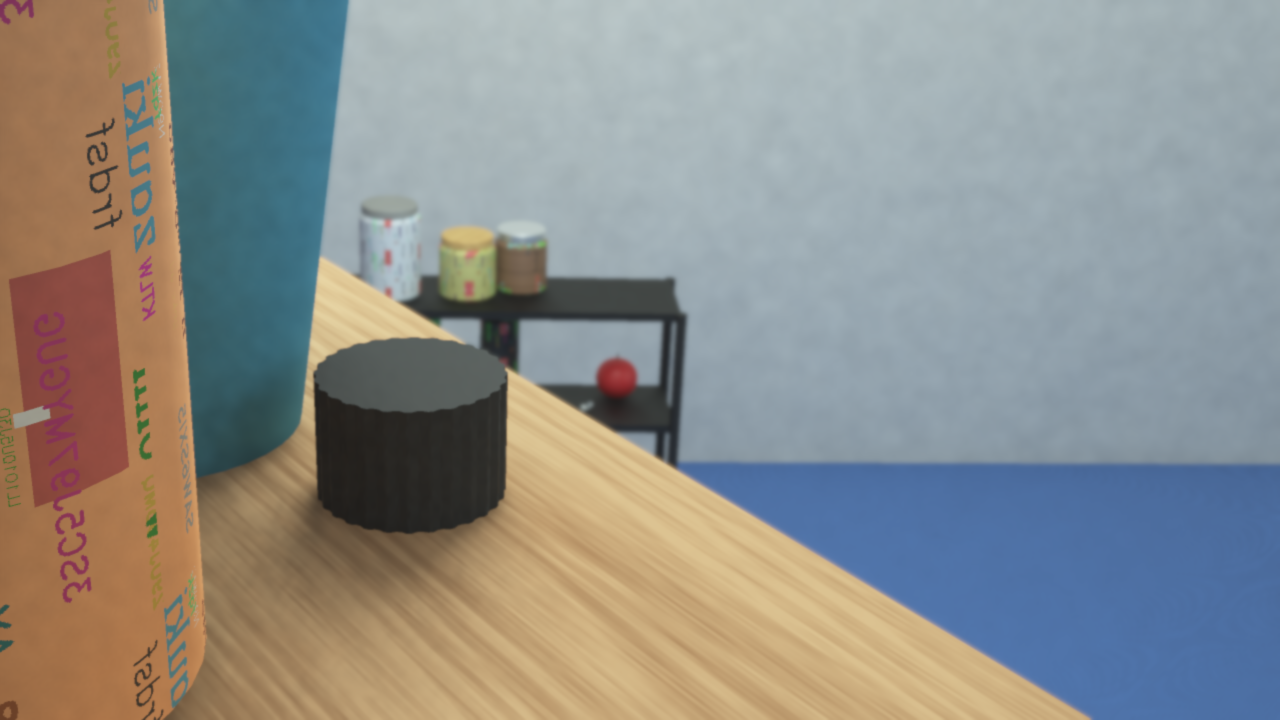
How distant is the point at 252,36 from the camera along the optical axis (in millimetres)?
269

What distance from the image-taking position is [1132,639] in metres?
2.92

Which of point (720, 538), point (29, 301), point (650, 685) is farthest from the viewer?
point (720, 538)

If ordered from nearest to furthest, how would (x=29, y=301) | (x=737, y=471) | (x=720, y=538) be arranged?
(x=29, y=301) → (x=720, y=538) → (x=737, y=471)

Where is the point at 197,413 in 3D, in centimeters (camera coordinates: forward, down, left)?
(29.8, 1.0, 8.6)

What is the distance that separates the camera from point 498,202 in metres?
3.25

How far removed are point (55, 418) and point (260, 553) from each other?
92mm

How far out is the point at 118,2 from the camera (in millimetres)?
186

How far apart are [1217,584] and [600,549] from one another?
310.4 cm

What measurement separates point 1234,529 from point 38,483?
136.31 inches

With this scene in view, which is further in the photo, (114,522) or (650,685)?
(650,685)

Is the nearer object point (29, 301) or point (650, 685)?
point (29, 301)

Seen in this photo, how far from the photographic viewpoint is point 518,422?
13.25 inches

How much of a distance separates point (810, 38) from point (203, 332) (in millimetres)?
2989

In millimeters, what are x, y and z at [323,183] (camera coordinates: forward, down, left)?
(307, -35, 63)

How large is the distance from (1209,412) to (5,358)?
12.135 ft

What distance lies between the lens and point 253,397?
30.6cm

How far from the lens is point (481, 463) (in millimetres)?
291

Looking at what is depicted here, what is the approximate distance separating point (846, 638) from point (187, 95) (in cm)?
14.7

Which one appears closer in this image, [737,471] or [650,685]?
[650,685]

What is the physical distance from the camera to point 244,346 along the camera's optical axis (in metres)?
0.30

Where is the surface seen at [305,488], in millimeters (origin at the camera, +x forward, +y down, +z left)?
(303, 25, 66)

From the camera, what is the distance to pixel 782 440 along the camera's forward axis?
3527 millimetres
